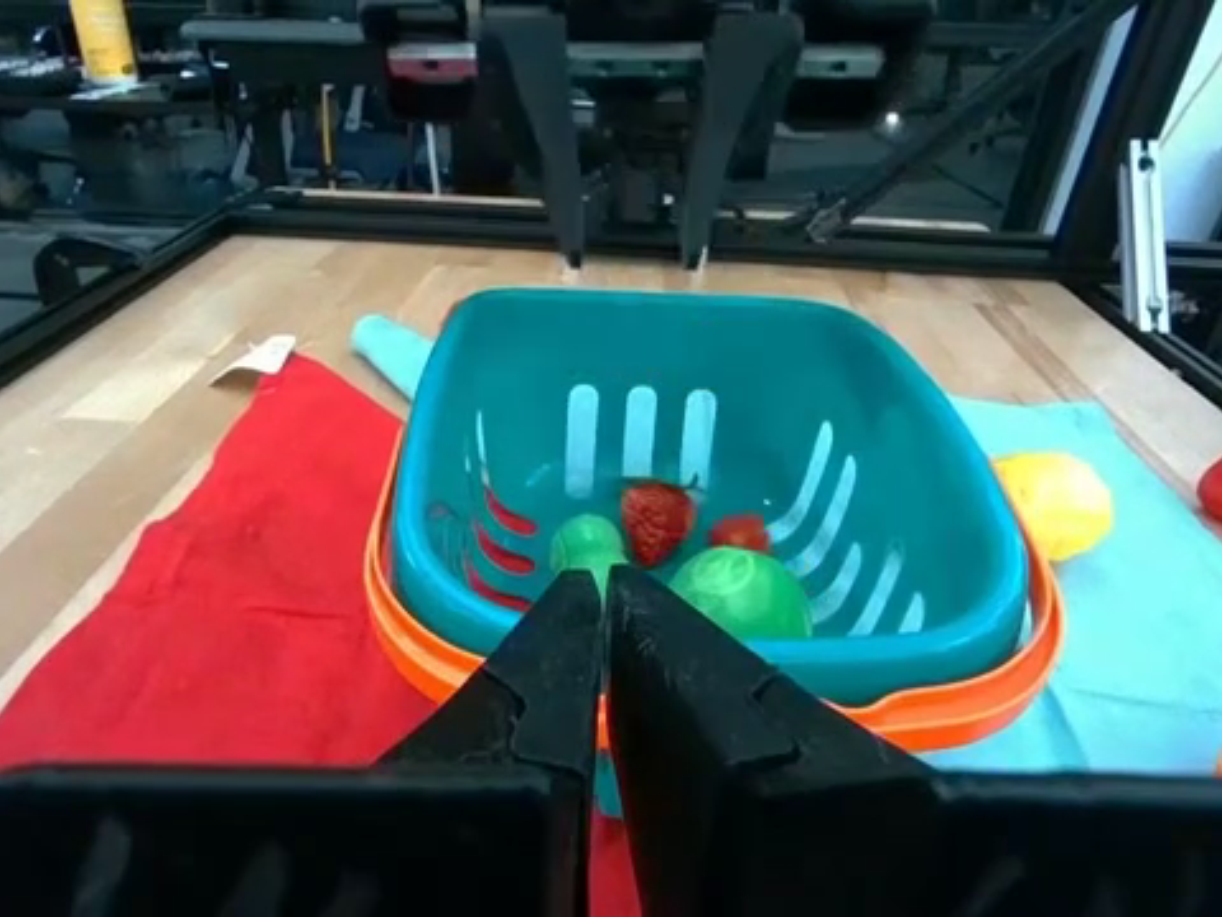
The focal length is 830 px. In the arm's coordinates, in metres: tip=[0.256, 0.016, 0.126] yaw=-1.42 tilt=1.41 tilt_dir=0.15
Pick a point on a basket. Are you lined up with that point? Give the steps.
Basket: pixel (495, 576)
Spot straight below the gripper: below the picture
Gap right in the picture: about -0.020 m
Gap up in the picture: about 0.172 m
Picture right, in the arm's axes = (cos(yaw), sin(yaw)) = (cos(-1.42), sin(-1.42)) = (0.150, -0.989)
Picture up, in the arm's axes = (-sin(yaw), cos(yaw)) = (0.989, 0.150)
Move = gap right * picture right + gap up * picture up = -0.020 * (0.150, -0.989) + 0.172 * (0.989, 0.150) = (0.167, 0.046) m
Target = tip + move = (0.256, 0.016) + (0.167, 0.046) = (0.423, 0.062) m
Distance to move = sqrt(0.167^2 + 0.046^2) = 0.173 m
Lined up (within 0.02 m)? 0.173 >= 0.02, so no
